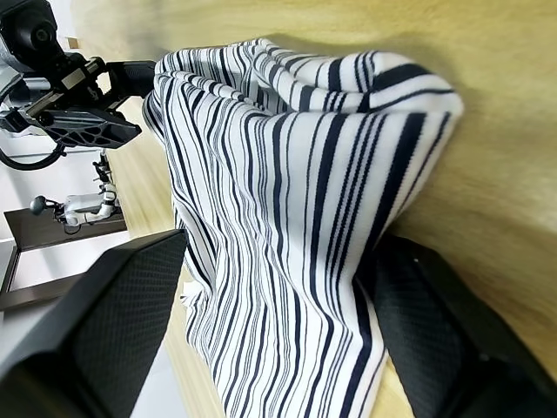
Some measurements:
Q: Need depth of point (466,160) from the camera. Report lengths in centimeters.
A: 6.5 centimeters
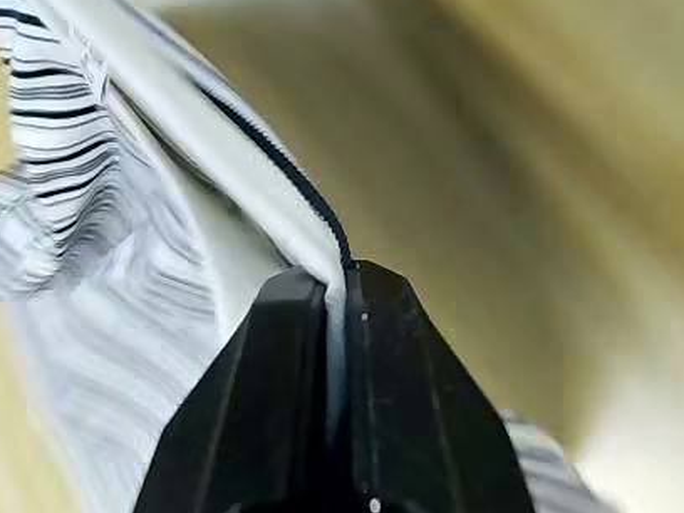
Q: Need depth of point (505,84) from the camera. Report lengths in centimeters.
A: 18.3 centimeters
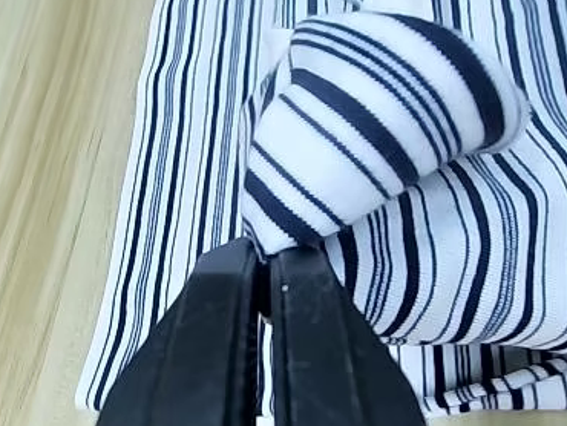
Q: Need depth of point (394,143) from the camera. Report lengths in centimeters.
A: 9.2 centimeters
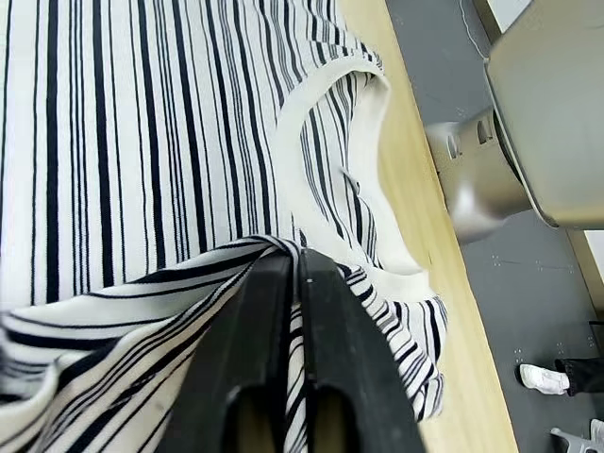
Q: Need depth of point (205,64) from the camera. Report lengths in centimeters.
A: 14.3 centimeters
